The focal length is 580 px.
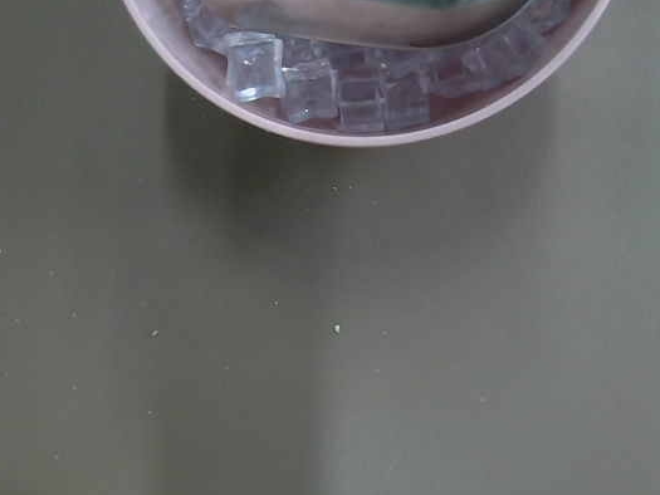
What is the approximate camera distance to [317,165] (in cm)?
30.7

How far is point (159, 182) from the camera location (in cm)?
31.2

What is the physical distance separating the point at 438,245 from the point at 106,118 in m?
0.190

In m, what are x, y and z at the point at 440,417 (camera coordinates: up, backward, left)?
(-0.089, -0.303, -0.058)

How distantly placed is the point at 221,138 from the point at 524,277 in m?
0.175

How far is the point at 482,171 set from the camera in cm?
30.2

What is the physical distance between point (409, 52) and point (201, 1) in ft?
0.291

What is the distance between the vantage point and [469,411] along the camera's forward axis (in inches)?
11.90

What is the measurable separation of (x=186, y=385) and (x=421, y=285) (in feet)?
0.446

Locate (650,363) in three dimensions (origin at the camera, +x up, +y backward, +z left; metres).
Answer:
(-0.059, -0.296, -0.164)

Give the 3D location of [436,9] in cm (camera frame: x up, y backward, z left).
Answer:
(8.7, -21.3, -3.9)

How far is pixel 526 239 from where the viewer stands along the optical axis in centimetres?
30.0

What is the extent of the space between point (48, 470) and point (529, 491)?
257 mm

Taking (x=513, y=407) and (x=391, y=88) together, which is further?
(x=513, y=407)

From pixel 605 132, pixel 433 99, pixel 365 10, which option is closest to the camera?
pixel 365 10

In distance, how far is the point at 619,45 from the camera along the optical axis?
297 millimetres

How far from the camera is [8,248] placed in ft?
1.041

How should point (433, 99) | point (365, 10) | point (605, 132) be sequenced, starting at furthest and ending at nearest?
point (605, 132) → point (433, 99) → point (365, 10)

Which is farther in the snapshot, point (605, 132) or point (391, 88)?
point (605, 132)

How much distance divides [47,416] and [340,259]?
0.181 m

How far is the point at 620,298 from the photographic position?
29.7 cm

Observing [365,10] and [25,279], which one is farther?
[25,279]

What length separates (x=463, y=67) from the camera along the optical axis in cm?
24.3
